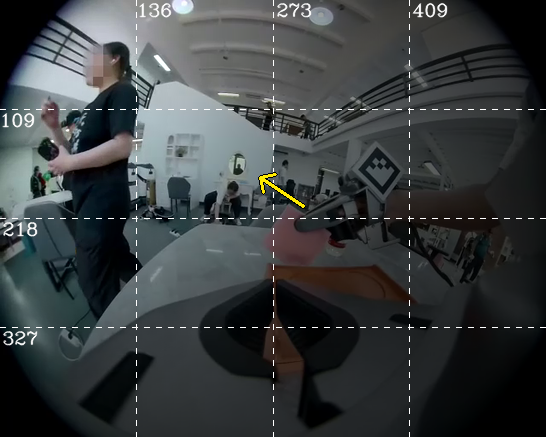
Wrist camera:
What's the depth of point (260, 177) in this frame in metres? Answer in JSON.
{"value_m": 3.38}

